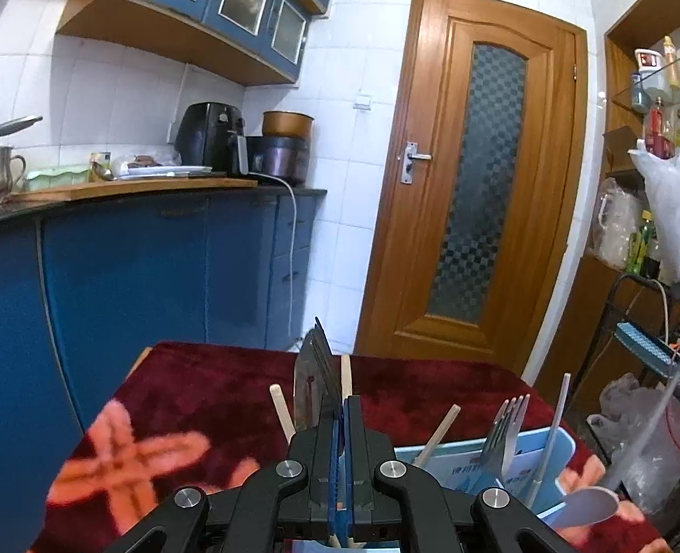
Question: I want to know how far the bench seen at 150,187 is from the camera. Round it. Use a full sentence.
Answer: In this image, the depth of the bench seen at 150,187 is roughly 55 centimeters.

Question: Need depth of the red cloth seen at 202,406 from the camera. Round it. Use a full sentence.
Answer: The z-distance from the camera to the red cloth seen at 202,406 is 30 centimeters.

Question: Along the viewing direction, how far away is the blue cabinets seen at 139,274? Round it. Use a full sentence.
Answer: By my estimate, the blue cabinets seen at 139,274 are 61 centimeters from the camera.

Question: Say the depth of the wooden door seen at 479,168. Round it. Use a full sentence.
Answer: The wooden door seen at 479,168 is at a depth of 124 centimeters.

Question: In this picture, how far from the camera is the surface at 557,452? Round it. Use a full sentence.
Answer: The picture puts the surface at 557,452 at a depth of 18 centimeters.

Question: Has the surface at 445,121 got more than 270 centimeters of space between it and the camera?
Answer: No.

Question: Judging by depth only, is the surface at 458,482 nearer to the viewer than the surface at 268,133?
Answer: Yes.

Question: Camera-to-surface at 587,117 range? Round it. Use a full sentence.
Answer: The range from the camera to the surface at 587,117 is 104 centimeters.

